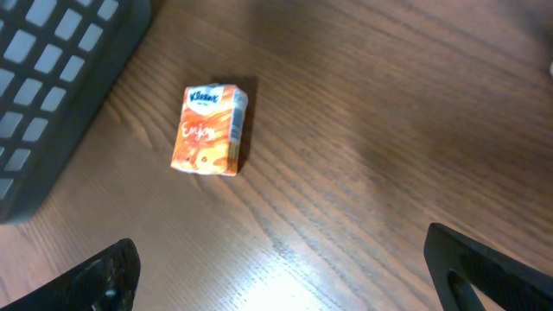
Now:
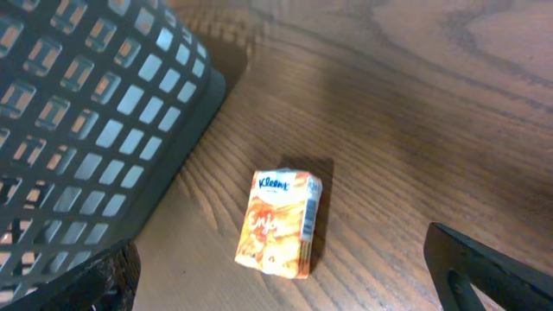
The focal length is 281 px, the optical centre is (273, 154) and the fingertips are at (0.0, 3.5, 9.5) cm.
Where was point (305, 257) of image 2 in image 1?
[233, 156]
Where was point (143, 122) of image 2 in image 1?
[60, 37]
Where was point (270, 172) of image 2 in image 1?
[200, 87]
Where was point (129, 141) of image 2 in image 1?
[45, 58]
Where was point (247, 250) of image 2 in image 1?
[182, 155]
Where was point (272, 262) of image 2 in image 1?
[205, 161]
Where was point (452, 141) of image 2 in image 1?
[351, 57]
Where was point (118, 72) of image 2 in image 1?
out of view
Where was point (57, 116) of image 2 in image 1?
out of view
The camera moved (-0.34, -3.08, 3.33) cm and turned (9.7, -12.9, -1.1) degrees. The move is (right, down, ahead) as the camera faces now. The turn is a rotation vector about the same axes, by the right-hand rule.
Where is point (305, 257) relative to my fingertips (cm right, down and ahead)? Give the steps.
Match in image 1: (233, 156)
Lens distortion: small
Corrected for the turn = (233, 156) rotated by (-9.7, 12.9, 1.1) degrees = (296, 204)
Disparity in y = 204 - 257 = -53 px
Pixels from centre = 204 - 154 = 50 px
Depth = (focal length · move down - pixels from centre · move ahead) / disparity = (281 · (-3.08) - 50 · 3.33) / (-53) = (-865.48 - 166.5) / (-53) = -1031.98 / (-53) = 19.5 cm
Right of the camera = (x - centre x) · depth / focal length = (305 - 273) · 19.5 / 281 = 2.2 cm
Down from the camera = (y - centre y) · depth / focal length = (257 - 154) · 19.5 / 281 = 7.1 cm
From the fingertips = (right, down, depth) - fingertips = (2.2, 7.1, 19.5) - (0.0, 3.5, 9.5) = (2.2, 3.6, 10.0) cm
If I closed now, would that point be between the fingertips? no
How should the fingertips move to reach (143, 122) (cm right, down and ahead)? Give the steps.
Match in image 1: (60, 37)
Lens distortion: small
Corrected for the turn = (60, 37) rotated by (-9.7, 12.9, 1.1) degrees = (155, 97)
Disparity in y = 97 - 122 = -25 px
Pixels from centre = 97 - 154 = -57 px
Depth = (focal length · move down - pixels from centre · move ahead) / disparity = (281 · (-3.08) - (-57) · 3.33) / (-25) = (-865.48 - (-189.81)) / (-25) = -675.67 / (-25) = 27.0 cm
Right of the camera = (x - centre x) · depth / focal length = (143 - 273) · 27.0 / 281 = -12.5 cm
Down from the camera = (y - centre y) · depth / focal length = (122 - 154) · 27.0 / 281 = -3.1 cm
From the fingertips = (right, down, depth) - fingertips = (-12.5, -3.1, 27.0) - (0.0, 3.5, 9.5) = (-12.5, -6.6, 17.5) cm
If I closed now, would that point be between the fingertips? no
